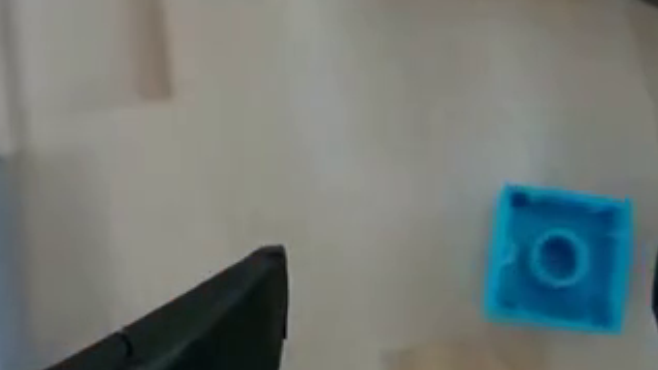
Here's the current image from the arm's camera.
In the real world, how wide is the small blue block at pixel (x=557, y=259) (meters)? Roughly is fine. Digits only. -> 0.03
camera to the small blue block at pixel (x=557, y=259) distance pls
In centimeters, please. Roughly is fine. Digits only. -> 16
